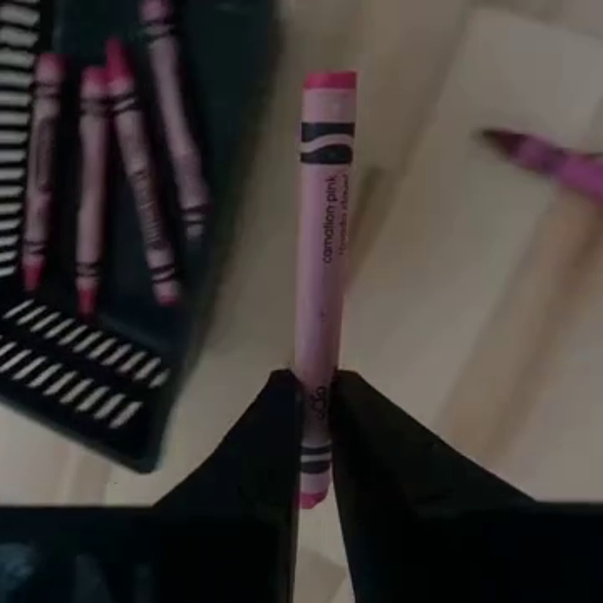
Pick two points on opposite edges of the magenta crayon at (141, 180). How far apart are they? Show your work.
Real span: about 9.3 cm
Edge pixels: (111, 41), (169, 304)
Apparent span = sqrt((169 - 111)^2 + (304 - 41)^2) = 269 px
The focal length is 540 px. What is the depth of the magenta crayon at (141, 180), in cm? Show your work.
Depth = focal length * real span / apparent span = 540 * 9.3 / 269 = 18.7 cm
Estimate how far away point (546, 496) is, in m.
0.185
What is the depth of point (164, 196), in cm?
19.7
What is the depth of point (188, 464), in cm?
23.5
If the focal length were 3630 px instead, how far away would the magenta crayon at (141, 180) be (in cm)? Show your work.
Depth = focal length * real span / apparent span = 3630 * 9.3 / 269 = 125.5 cm
